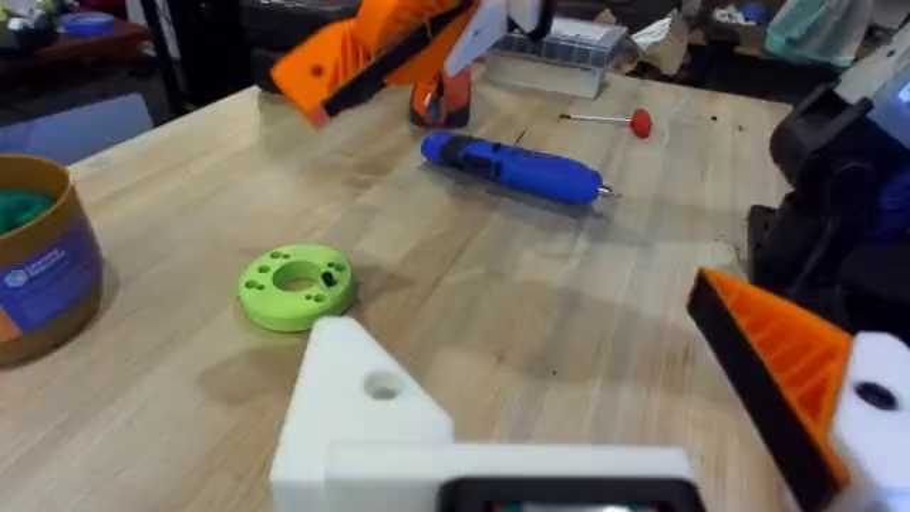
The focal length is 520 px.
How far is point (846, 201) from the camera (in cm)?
35.2
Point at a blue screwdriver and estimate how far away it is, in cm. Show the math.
Location: (545, 175)
Endpoints: (421, 144), (614, 192)
Size in pixels = sqrt((614 - 421)^2 + (192 - 144)^2) = 199 px
True size: about 22.1 cm
Distance from the camera = focal length * true size / size in pixels = 520 * 22.1 / 199 = 57.7 cm
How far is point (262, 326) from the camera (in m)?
0.387
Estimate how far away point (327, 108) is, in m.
0.283
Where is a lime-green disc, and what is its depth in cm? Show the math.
Location: (295, 289)
Endpoints: (238, 288), (354, 288)
Size in pixels = 354 - 238 = 116 px
True size: about 8.8 cm
Distance from the camera = focal length * true size / size in pixels = 520 * 8.8 / 116 = 39.4 cm
